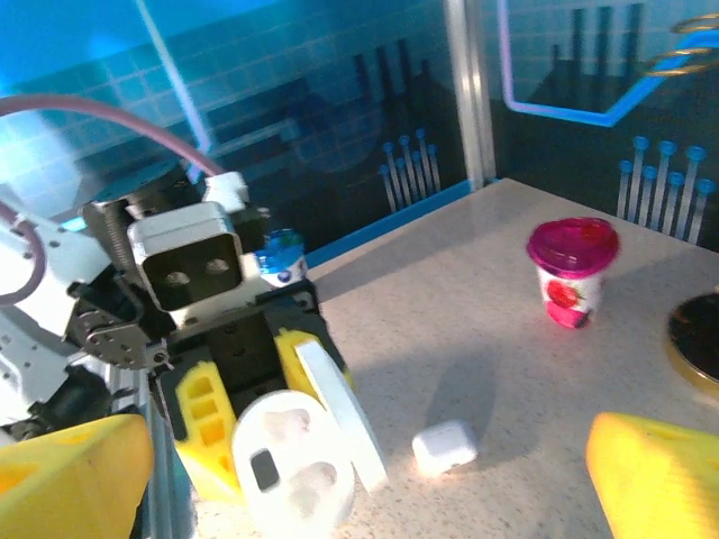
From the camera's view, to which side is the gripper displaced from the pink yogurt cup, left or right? left
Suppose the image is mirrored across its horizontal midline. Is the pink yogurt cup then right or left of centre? right
